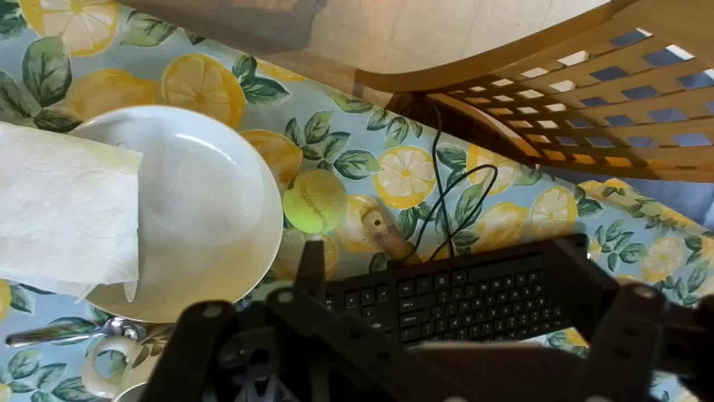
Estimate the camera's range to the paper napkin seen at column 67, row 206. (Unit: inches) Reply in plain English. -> The z-distance from the camera to the paper napkin seen at column 67, row 206 is 13.1 inches.
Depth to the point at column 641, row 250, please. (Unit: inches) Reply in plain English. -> The z-distance from the camera to the point at column 641, row 250 is 23.9 inches.
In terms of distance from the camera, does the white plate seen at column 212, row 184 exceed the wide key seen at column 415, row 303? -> No
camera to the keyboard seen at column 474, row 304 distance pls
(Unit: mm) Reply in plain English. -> Measured from the camera, the keyboard seen at column 474, row 304 is 517 millimetres away.
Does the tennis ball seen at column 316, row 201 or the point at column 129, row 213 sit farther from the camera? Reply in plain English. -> Of the tennis ball seen at column 316, row 201 and the point at column 129, row 213, the camera is farther from the tennis ball seen at column 316, row 201.
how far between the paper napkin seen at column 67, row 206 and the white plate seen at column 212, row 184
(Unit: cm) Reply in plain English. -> From the paper napkin seen at column 67, row 206 to the white plate seen at column 212, row 184 it is 12.3 centimetres.
